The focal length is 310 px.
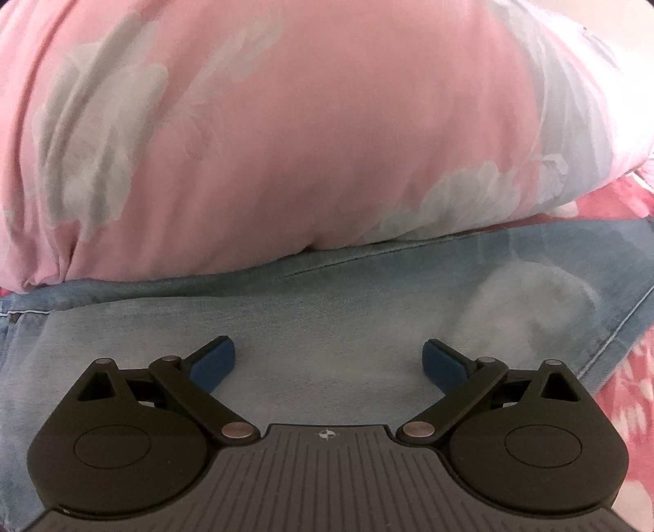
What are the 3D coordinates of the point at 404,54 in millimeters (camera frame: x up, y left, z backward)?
(102, -35, -115)

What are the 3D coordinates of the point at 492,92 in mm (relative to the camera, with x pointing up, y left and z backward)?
(105, -96, -139)

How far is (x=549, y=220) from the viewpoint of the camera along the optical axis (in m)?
0.250

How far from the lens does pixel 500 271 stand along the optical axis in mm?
191

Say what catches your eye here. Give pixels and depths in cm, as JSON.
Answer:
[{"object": "faded light-blue denim jeans", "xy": [327, 319], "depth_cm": 16.0}]

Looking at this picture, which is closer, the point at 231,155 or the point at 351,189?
the point at 231,155

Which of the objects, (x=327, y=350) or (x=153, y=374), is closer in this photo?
(x=153, y=374)

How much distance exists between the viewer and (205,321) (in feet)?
0.499

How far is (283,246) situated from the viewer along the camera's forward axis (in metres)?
0.166

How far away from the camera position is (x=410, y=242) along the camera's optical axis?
20.7 centimetres

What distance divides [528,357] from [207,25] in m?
0.228

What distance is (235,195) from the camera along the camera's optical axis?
0.127 meters

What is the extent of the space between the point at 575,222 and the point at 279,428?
35.3cm

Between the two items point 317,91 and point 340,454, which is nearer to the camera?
point 340,454

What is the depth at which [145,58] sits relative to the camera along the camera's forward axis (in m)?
0.084

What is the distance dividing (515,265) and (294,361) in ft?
0.553

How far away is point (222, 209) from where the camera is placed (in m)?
0.130

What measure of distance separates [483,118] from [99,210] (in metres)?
0.202
